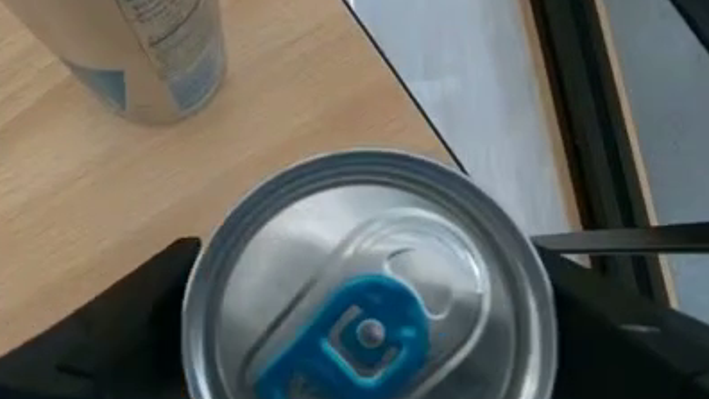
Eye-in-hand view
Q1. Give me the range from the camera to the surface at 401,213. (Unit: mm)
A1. 85 millimetres

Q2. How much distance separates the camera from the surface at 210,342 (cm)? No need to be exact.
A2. 8 centimetres

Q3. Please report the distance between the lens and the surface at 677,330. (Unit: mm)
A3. 74 millimetres

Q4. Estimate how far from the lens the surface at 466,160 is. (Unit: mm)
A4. 272 millimetres

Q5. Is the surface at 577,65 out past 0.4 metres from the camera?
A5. No

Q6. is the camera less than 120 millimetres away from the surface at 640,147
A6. No

